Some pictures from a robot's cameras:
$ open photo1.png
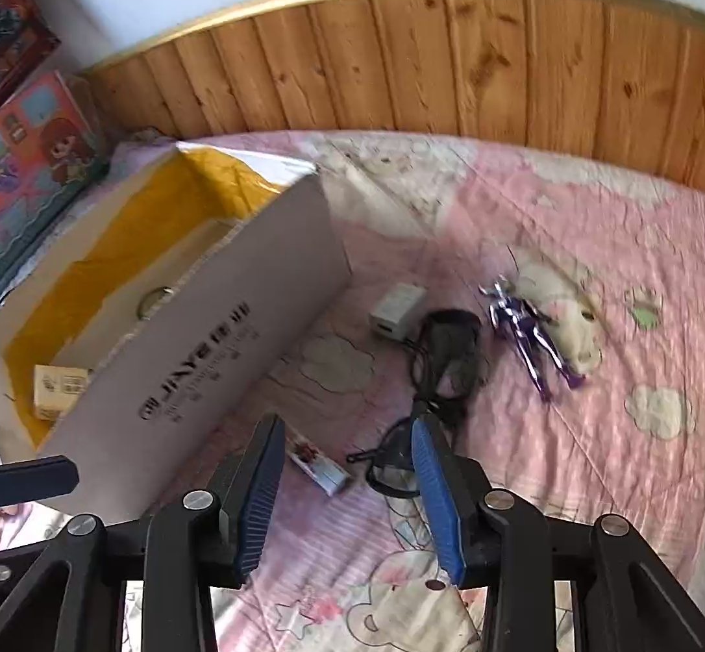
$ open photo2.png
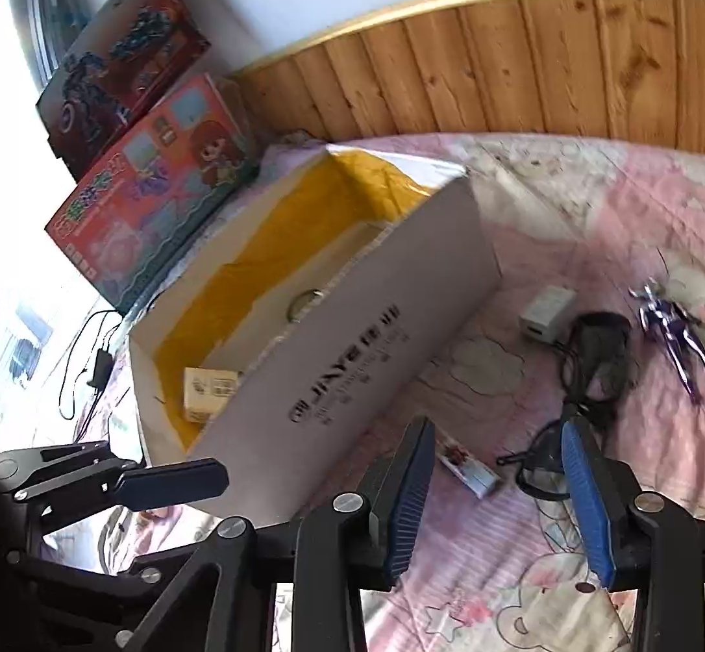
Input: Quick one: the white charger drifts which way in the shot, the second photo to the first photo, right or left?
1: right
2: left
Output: 2: left
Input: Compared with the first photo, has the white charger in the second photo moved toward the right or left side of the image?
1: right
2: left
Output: 1: right
